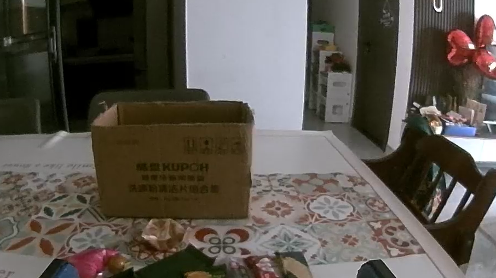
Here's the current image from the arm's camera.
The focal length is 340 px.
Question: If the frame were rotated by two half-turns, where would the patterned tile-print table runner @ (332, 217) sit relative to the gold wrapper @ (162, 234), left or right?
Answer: Right.

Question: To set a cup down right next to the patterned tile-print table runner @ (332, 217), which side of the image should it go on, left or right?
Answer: Right.

